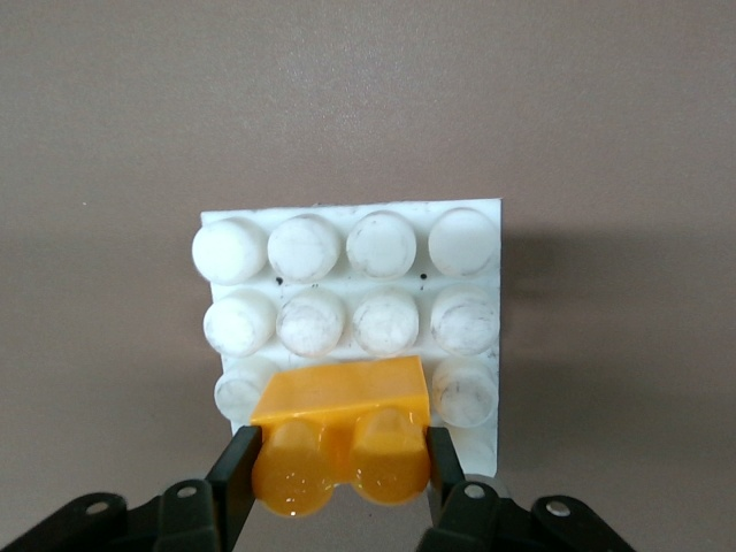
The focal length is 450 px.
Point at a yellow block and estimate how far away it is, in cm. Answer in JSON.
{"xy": [338, 422], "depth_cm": 15.5}
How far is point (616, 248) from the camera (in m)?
0.185
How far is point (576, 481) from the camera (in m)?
0.213
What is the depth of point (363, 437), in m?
0.145
